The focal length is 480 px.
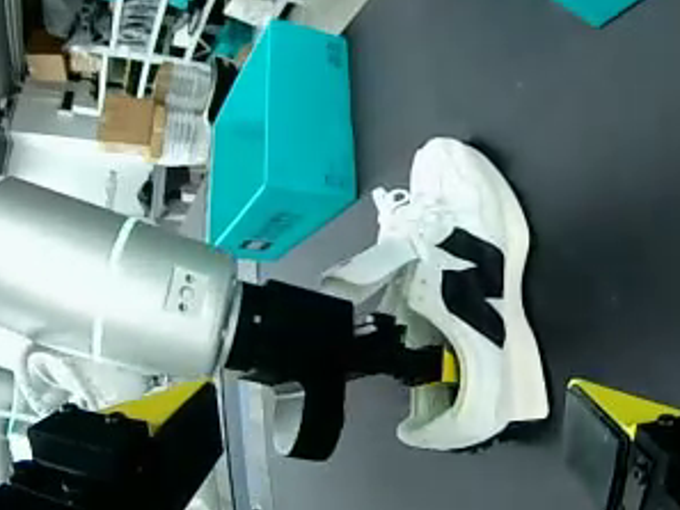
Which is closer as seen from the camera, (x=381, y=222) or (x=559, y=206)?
(x=559, y=206)

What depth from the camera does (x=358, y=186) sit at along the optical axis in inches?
27.05

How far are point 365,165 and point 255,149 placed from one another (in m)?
0.44

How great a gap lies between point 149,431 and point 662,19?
0.40 metres

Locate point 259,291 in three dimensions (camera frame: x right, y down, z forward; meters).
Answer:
(-0.052, 0.024, 0.312)

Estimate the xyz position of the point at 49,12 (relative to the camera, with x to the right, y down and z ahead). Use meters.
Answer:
(-2.267, -1.742, 2.818)

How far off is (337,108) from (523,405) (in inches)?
20.25

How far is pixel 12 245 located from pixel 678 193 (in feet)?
1.42

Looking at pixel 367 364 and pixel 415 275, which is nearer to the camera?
pixel 367 364

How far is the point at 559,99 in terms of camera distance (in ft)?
1.21

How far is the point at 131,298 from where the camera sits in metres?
0.26

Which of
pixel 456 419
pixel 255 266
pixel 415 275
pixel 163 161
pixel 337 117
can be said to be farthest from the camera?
pixel 163 161

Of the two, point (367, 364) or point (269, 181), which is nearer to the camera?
point (367, 364)

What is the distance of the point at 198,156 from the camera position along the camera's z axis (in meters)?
2.98

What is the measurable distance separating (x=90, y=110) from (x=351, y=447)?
16.985 ft

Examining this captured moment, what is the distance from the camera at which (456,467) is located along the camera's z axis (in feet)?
1.52

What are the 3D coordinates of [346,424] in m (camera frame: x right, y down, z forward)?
(0.006, 0.251, 0.682)

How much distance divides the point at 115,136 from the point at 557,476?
116.52 inches

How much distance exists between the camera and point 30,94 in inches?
172.28

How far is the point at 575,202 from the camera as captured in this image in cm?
35.5

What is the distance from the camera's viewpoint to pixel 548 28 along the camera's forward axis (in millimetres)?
379

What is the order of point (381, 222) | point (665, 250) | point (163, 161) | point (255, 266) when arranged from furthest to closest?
point (163, 161)
point (255, 266)
point (381, 222)
point (665, 250)

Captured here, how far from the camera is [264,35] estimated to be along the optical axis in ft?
2.35
